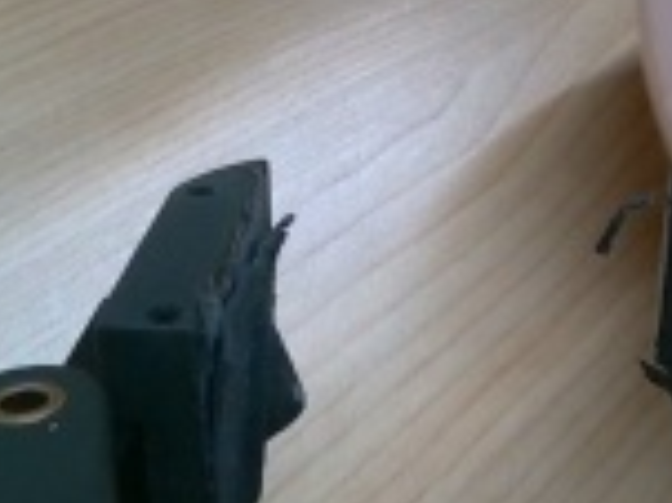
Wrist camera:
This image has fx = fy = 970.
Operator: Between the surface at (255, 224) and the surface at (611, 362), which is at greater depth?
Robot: surface at (611, 362)
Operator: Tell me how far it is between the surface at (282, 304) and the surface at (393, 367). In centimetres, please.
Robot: 2.3
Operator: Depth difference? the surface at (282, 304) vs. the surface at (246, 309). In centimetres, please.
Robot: 8.4
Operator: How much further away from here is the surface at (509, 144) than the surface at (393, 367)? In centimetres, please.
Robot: 2.7
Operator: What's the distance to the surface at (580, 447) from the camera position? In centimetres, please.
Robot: 18.1
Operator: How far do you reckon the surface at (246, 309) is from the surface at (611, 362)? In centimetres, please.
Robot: 11.9
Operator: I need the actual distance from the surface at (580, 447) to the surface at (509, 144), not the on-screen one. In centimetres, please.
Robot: 6.4
